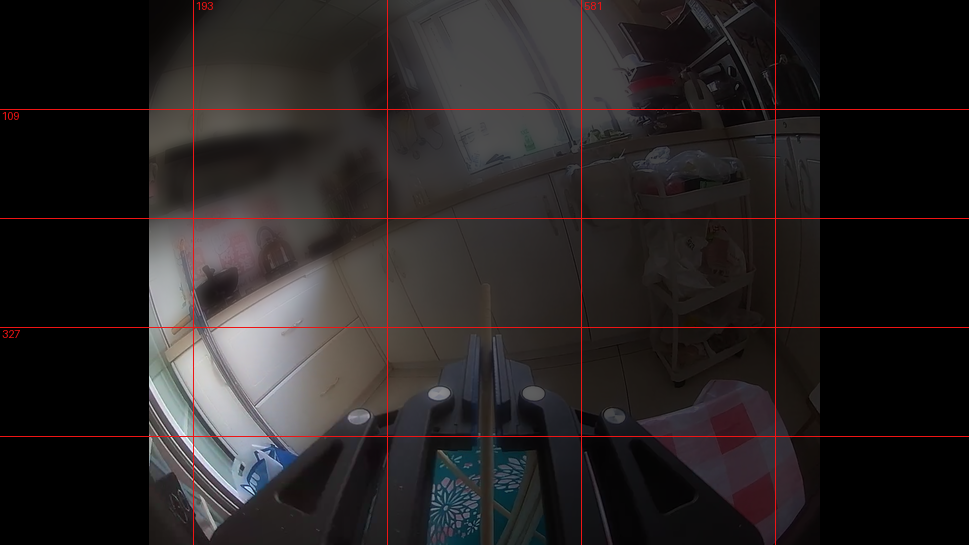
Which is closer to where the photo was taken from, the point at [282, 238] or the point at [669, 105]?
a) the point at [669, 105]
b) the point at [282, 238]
a
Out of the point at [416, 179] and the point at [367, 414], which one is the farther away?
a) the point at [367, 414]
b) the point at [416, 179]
b
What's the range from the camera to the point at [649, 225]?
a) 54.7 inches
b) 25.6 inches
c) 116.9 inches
b
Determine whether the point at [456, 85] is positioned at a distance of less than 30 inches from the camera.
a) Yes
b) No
b
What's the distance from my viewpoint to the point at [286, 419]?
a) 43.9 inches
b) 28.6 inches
b
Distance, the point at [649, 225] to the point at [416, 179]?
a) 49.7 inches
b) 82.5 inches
a
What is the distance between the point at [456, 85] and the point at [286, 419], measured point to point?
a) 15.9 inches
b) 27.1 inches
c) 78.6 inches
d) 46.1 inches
c
